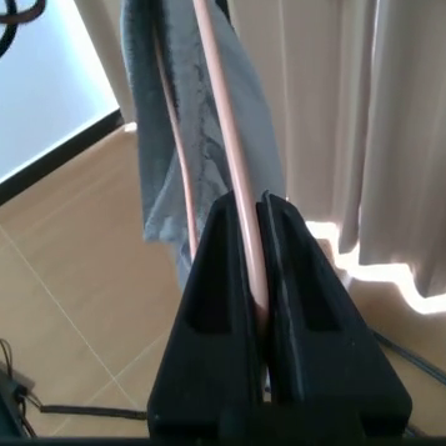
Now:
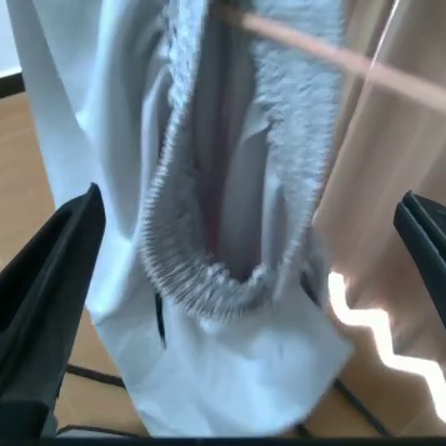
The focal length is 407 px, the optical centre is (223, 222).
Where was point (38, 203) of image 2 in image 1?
[96, 265]
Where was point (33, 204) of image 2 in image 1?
[92, 267]
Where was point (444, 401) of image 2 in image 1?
out of view
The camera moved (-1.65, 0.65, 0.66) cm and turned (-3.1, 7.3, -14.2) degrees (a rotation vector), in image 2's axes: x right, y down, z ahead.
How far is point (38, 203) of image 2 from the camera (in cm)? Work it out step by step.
In image 1: (96, 265)
Lens distortion: small
With the camera's turn undone = (96, 265) rotated by (3.1, -7.3, 14.2) degrees = (33, 204)
Parallax in x = 33 − 38 = -5 px, too small to triangulate
Depth ≈ 153.9 cm
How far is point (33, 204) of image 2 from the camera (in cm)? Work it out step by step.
In image 1: (92, 267)
Lens distortion: small
With the camera's turn undone = (92, 267) rotated by (3.1, -7.3, 14.2) degrees = (28, 205)
Parallax in x = 28 − 33 = -5 px, too small to triangulate
Depth ≈ 153.4 cm
